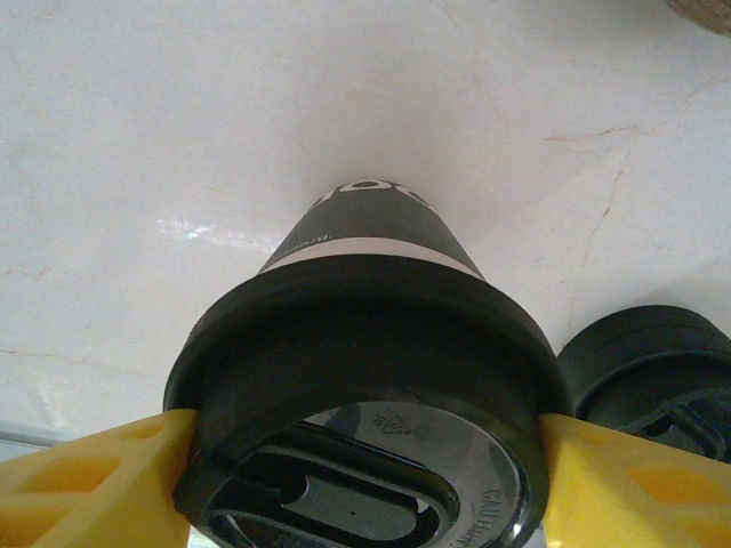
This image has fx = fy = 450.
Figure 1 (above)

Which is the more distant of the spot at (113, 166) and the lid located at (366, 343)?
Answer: the spot at (113, 166)
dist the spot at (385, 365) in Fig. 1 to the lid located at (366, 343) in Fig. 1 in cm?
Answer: 0.5 cm
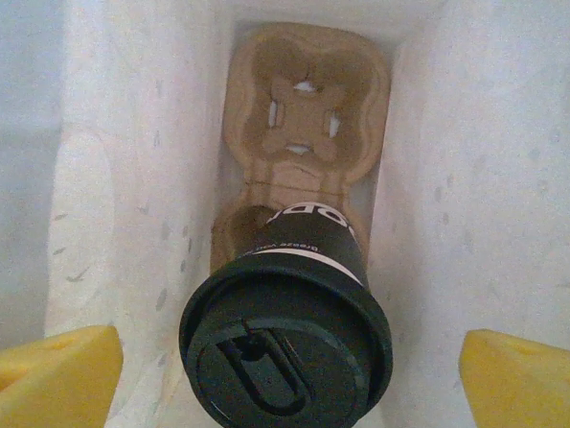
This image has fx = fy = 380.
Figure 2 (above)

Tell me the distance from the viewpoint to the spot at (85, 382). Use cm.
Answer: 8.0 cm
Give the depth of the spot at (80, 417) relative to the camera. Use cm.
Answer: 7.8 cm
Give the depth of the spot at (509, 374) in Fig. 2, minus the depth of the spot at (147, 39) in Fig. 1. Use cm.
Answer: -9.4 cm
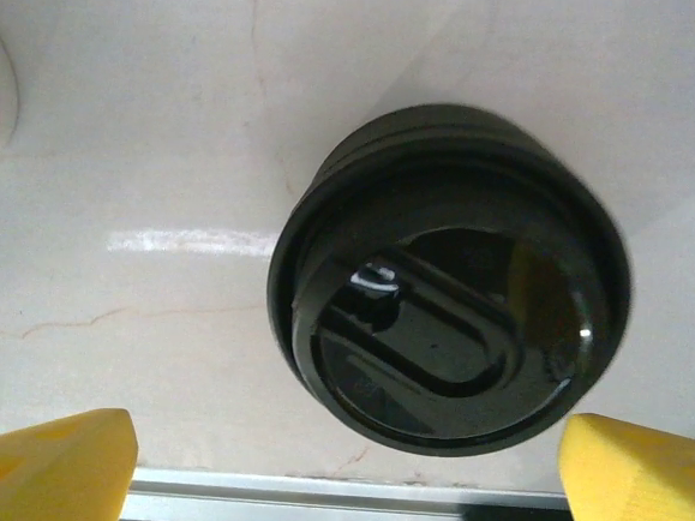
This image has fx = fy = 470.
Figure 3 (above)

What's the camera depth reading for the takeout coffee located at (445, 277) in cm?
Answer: 11.5 cm
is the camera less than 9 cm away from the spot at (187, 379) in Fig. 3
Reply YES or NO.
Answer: NO
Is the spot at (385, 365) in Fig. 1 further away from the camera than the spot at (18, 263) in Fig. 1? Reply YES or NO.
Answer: NO
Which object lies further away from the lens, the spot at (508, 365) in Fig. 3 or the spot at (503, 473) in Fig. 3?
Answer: the spot at (503, 473) in Fig. 3
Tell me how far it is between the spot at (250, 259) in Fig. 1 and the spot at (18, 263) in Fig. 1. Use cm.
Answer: 11.4 cm
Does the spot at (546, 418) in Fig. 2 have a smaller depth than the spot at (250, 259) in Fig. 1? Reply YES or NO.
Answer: YES
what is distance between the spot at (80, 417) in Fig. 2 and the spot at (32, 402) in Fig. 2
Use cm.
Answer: 1.8 cm
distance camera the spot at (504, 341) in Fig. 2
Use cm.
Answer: 8.2 cm
